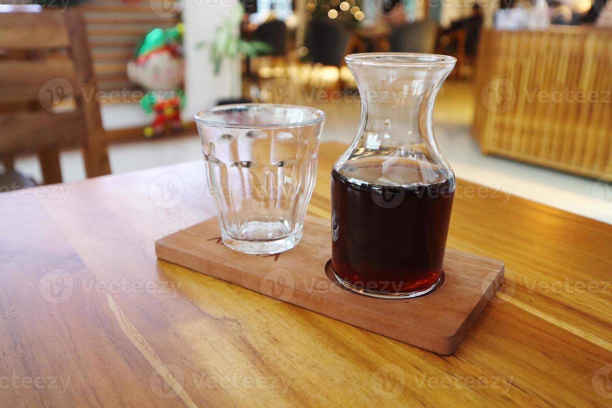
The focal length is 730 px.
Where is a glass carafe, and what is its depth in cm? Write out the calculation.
Pixel: (393, 181)
Edge pixels: (386, 297), (401, 54)
Apparent size = √((401 − 386)² + (297 − 54)²) = 243 px
True size ≈ 14.1 cm
Depth = focal length × true size / apparent size = 730 × 14.1 / 243 = 42.4 cm
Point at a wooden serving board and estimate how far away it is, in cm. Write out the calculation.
Pixel: (334, 299)
Edge pixels: (155, 246), (478, 312)
Apparent size = √((478 − 155)² + (312 − 246)²) = 330 px
True size ≈ 20.1 cm
Depth = focal length × true size / apparent size = 730 × 20.1 / 330 = 44.5 cm
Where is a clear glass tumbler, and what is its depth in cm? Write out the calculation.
Pixel: (260, 172)
Edge pixels: (258, 103), (263, 252)
Apparent size = √((263 − 258)² + (252 − 103)²) = 149 px
True size ≈ 10.0 cm
Depth = focal length × true size / apparent size = 730 × 10.0 / 149 = 49.0 cm
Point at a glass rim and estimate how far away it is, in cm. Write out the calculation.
Pixel: (248, 125)
Edge pixels: (193, 115), (324, 115)
Apparent size = 324 − 193 = 131 px
True size ≈ 8.5 cm
Depth = focal length × true size / apparent size = 730 × 8.5 / 131 = 47.4 cm
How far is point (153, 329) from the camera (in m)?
0.411
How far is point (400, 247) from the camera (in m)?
0.418
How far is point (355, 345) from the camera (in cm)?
40.0
